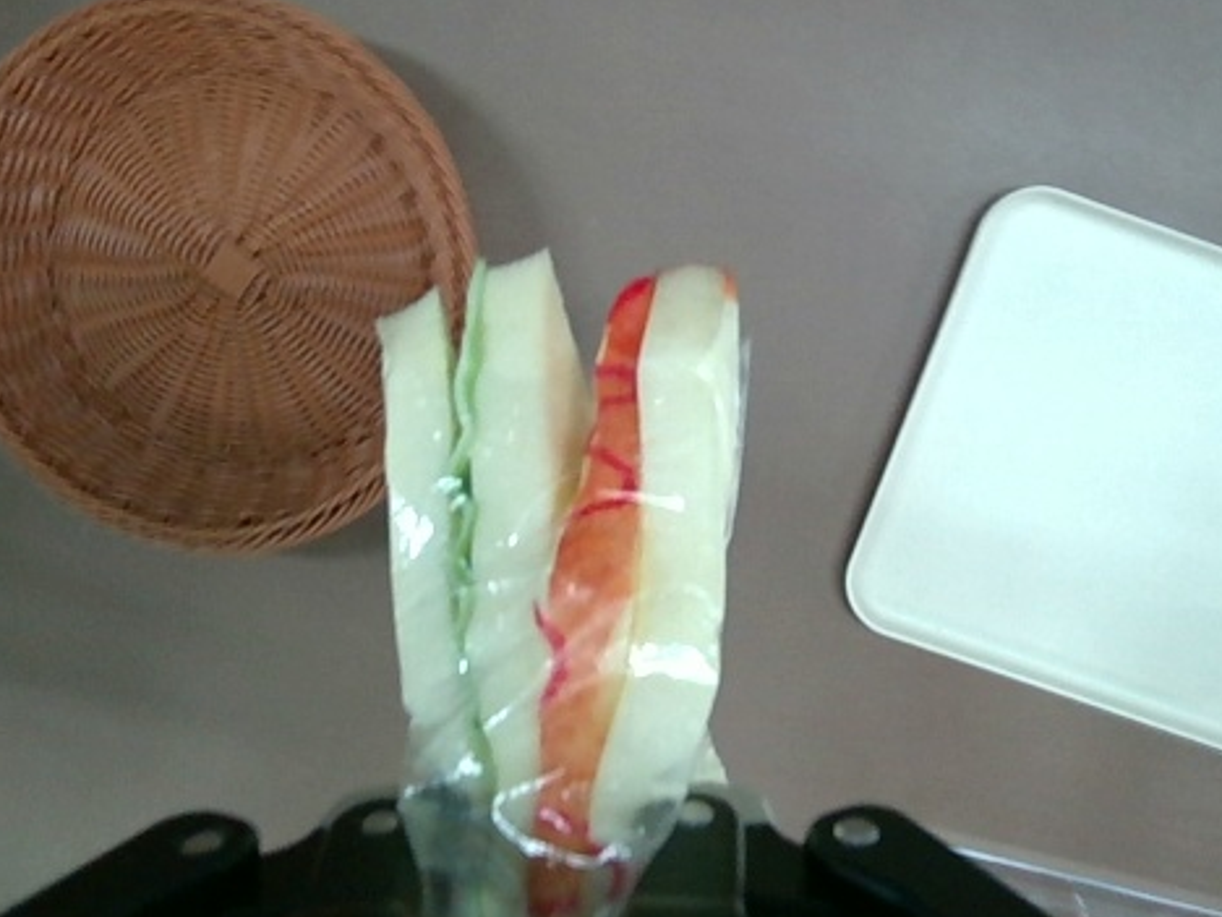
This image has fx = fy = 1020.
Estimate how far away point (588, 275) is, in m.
0.563
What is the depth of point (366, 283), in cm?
55.3
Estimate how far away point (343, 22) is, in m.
0.551
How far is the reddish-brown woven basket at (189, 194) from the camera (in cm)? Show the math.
True span ≈ 28.7 cm
Opposite edges: (82, 505), (300, 10)
Span in the image = √((300 − 82)² + (505 − 10)²) = 541 px
Distance = focal length × true span ÷ span in the image = 1020 × 28.7 ÷ 541 = 54.1 cm
